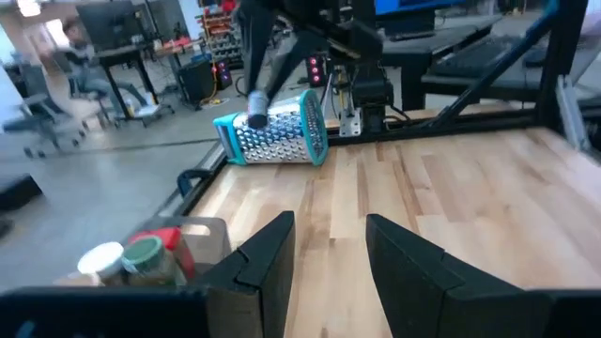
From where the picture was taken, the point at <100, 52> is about 345.7 centimetres away.
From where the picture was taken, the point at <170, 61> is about 437.7 centimetres away.
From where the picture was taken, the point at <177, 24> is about 460.5 centimetres away.
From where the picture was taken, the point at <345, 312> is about 35.2 centimetres away.
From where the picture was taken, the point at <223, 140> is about 69.4 centimetres away.
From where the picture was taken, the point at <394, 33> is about 120.9 centimetres away.
